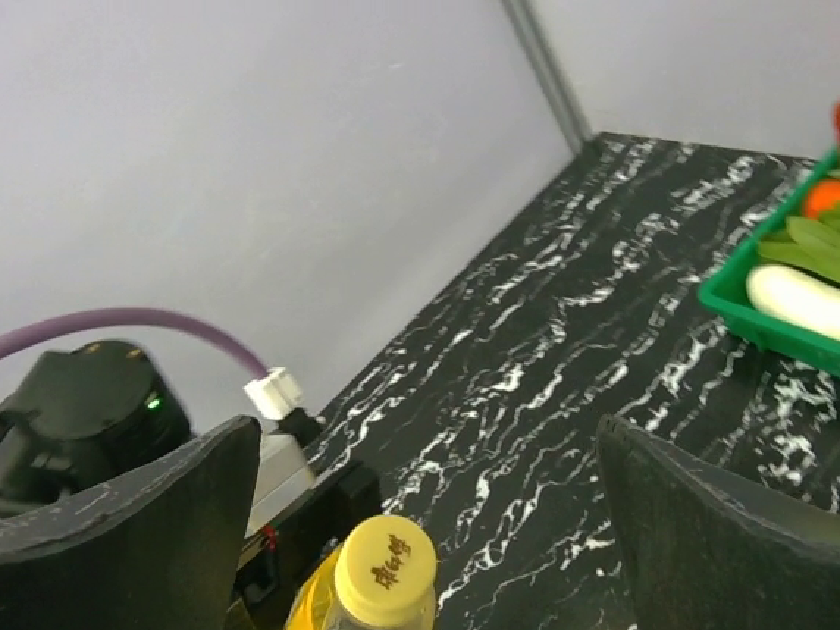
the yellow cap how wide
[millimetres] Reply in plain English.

I'd say 29 mm.

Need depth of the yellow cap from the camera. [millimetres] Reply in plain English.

Close to 174 mm.

